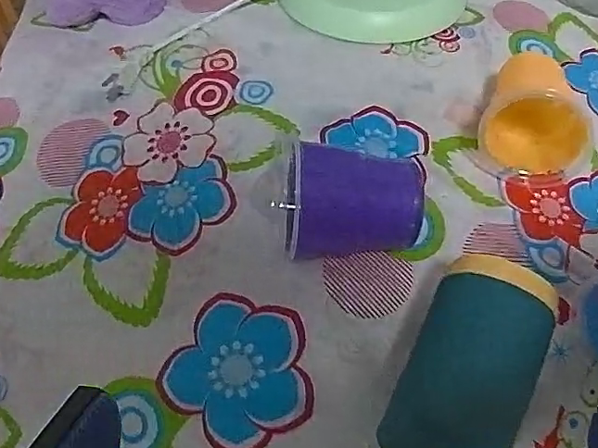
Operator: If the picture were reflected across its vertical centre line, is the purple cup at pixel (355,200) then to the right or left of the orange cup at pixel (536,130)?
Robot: right
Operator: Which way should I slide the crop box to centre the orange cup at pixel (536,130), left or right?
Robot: right
